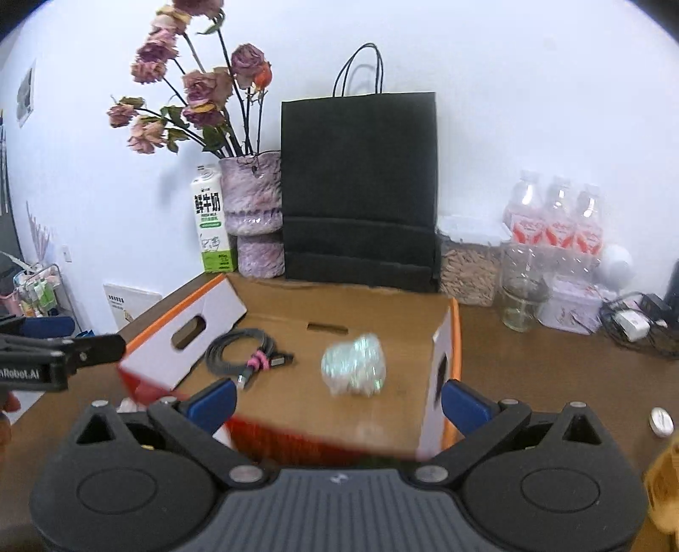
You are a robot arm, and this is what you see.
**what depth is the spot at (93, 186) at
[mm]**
828mm.

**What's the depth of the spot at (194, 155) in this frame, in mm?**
650mm.

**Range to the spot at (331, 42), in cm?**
43.4cm.

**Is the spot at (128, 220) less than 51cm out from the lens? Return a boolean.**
False

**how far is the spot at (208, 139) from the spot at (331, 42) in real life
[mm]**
293mm.

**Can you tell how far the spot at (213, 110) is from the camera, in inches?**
15.0in.

